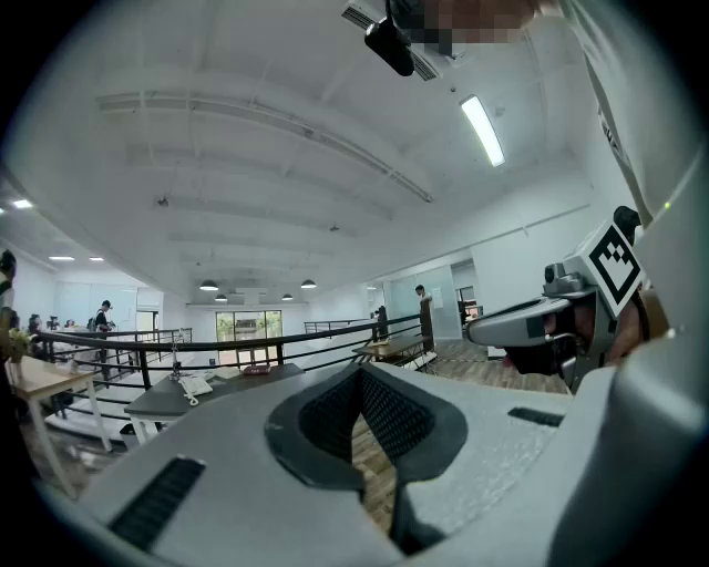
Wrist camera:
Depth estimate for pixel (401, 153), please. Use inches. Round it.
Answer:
88 in
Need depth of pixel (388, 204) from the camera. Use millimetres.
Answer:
3819 mm
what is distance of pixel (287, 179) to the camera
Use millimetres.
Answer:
2730 mm
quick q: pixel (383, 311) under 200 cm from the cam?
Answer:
no
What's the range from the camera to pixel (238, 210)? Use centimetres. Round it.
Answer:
326 cm
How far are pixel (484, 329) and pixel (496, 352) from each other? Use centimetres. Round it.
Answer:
354 cm
